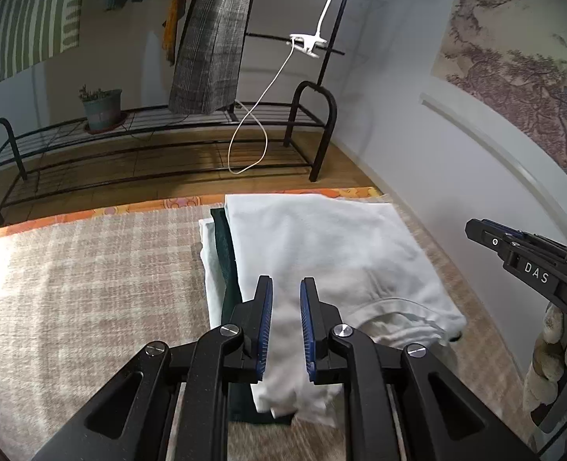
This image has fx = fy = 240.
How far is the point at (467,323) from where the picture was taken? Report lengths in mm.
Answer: The depth is 260 millimeters.
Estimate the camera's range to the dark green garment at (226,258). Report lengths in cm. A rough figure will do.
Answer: Approximately 19 centimeters.
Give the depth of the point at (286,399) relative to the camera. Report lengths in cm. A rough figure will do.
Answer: Depth: 13 centimeters.
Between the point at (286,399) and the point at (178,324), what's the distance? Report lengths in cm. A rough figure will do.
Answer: Straight line: 12 centimeters.
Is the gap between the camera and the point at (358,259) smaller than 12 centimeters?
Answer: no
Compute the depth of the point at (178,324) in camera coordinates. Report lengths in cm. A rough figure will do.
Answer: 20 centimeters or so.
